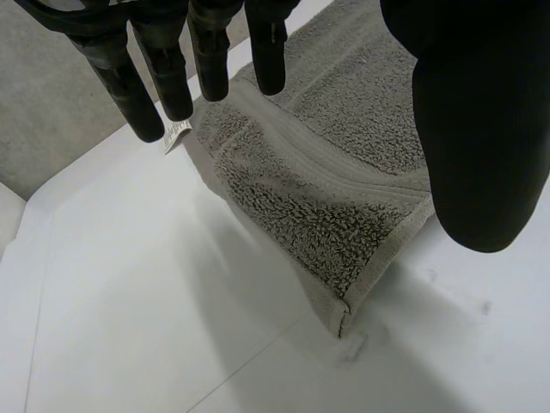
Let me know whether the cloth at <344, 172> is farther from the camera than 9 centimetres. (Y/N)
Y
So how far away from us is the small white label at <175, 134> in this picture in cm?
40.7 centimetres
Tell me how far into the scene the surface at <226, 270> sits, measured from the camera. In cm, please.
21.6 centimetres
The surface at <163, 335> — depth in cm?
20.3 centimetres
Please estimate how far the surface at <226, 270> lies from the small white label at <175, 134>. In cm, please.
24.8 centimetres
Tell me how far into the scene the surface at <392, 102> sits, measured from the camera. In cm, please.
26.0 centimetres
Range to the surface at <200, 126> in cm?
38.4 centimetres
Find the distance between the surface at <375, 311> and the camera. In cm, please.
15.4 centimetres
